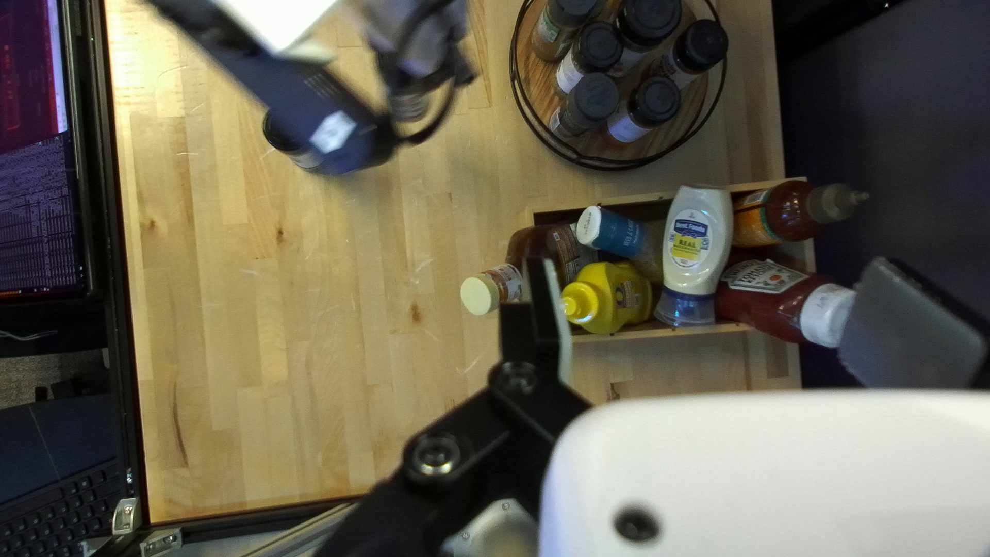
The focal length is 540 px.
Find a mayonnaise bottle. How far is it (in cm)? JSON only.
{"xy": [699, 217], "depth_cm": 50.8}
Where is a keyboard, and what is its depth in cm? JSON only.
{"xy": [60, 515], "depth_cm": 74.6}
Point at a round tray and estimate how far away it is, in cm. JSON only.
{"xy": [586, 149], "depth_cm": 61.3}
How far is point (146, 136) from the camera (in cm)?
58.8
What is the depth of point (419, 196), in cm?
61.9
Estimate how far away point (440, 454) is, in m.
0.102
